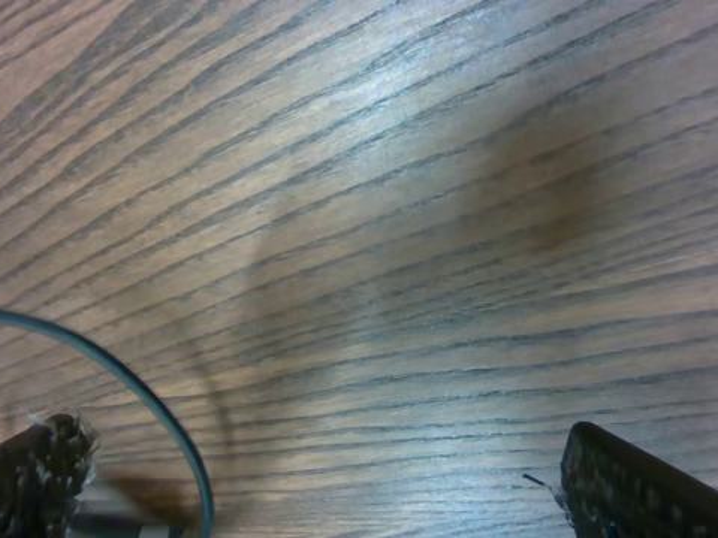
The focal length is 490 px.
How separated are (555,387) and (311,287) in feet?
0.258

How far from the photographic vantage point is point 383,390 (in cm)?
15.9

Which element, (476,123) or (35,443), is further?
(476,123)

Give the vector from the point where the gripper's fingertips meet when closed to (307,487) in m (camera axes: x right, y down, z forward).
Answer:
(-0.013, 0.046, 0.082)

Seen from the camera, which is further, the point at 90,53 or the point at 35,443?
the point at 90,53

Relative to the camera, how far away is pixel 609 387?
0.143 m

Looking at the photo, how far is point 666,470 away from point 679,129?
84mm

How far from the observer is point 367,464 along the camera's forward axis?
168 millimetres

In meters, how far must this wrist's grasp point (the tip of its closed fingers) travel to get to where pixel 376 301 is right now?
0.061

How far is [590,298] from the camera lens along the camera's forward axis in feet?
0.448

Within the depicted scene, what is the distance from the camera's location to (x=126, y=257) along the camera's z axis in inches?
6.49

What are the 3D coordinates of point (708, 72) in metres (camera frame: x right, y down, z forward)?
(0.081, -0.046, 0.116)

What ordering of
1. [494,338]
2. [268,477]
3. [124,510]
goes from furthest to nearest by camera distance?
[124,510], [268,477], [494,338]

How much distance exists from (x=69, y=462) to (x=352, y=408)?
9.3 centimetres

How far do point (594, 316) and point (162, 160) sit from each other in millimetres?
137

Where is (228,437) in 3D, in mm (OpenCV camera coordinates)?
(-49, 63, 178)

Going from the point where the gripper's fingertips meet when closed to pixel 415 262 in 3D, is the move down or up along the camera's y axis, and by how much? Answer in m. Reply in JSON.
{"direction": "up", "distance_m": 0.036}

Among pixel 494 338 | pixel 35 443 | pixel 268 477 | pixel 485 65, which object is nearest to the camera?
pixel 35 443

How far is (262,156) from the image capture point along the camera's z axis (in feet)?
0.474

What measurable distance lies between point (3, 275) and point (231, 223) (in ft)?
0.335

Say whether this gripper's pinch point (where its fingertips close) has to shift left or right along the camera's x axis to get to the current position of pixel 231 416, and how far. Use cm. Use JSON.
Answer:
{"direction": "left", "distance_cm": 4.1}

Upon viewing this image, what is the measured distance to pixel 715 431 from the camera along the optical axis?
0.459 feet

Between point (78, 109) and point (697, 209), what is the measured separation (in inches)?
7.16

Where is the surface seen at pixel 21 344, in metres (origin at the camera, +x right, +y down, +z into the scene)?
(-0.137, 0.031, 0.188)

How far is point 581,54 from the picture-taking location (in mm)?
120

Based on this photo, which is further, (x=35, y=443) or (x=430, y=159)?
(x=430, y=159)

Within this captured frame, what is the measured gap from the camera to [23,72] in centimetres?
15.3
